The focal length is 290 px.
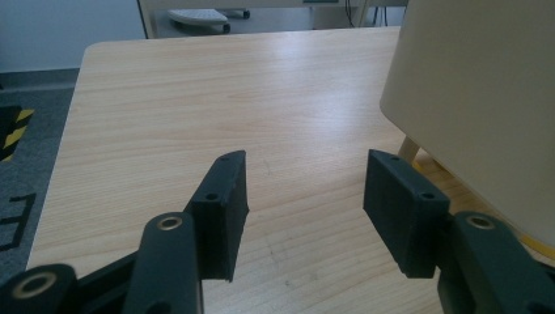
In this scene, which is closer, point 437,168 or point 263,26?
point 437,168

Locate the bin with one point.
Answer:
(470,98)

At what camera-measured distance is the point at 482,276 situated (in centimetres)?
5.2

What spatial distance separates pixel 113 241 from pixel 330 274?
14.7cm

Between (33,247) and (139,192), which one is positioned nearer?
(33,247)

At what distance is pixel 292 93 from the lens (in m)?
0.344

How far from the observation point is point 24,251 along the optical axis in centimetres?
77.9

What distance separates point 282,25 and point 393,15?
0.750m

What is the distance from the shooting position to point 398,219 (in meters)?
0.081

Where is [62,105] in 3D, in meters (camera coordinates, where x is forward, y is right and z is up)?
(1.224, -0.937, 0.225)

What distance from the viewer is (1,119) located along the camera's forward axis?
1.112m

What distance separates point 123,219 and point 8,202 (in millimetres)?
999

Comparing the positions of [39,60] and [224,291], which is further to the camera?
[39,60]

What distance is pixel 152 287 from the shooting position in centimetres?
4.9

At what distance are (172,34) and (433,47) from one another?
1938mm

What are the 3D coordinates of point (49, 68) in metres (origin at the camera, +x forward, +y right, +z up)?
(1.270, -1.031, 0.398)

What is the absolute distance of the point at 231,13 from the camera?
2103 mm

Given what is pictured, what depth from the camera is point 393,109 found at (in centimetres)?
19.7
